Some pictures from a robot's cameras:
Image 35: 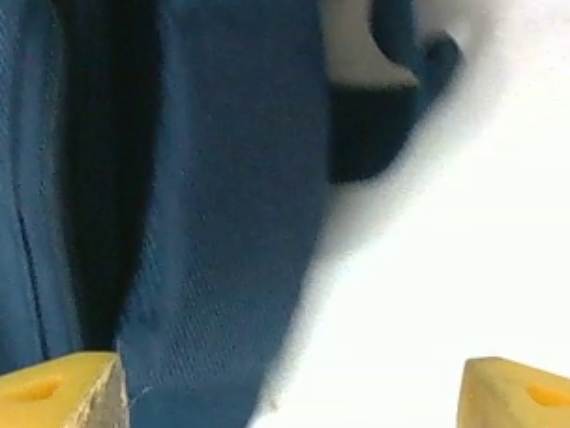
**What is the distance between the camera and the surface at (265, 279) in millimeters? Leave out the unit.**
156

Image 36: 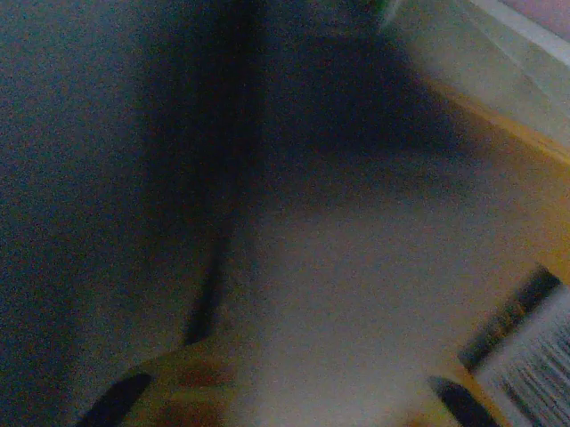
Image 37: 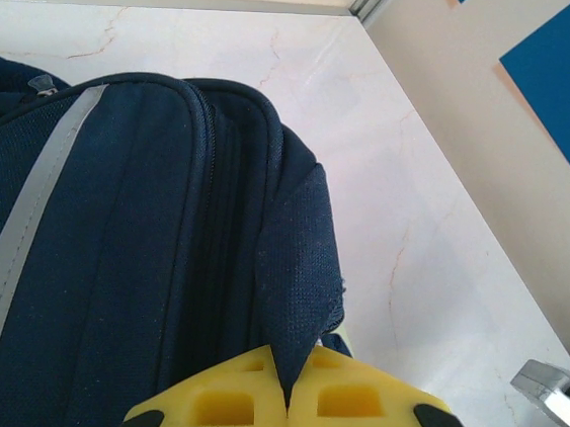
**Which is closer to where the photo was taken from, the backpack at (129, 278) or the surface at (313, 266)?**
surface at (313, 266)

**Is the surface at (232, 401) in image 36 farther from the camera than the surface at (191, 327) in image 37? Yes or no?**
no

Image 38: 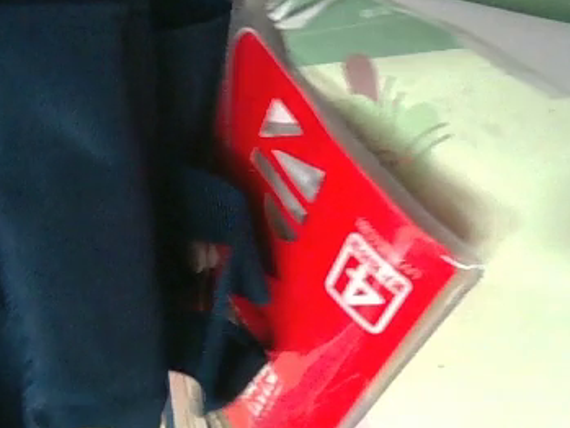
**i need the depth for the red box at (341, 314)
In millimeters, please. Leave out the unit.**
154

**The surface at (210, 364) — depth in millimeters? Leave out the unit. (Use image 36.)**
71

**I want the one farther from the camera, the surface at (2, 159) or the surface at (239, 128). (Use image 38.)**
surface at (239, 128)

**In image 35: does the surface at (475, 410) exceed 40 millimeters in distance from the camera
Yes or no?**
yes

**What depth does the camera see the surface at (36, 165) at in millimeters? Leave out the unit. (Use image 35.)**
136

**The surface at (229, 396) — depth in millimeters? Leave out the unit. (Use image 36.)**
59

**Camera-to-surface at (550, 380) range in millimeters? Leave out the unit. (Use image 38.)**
127

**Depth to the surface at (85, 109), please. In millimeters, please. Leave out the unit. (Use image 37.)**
156

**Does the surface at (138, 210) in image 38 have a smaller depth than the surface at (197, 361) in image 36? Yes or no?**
no

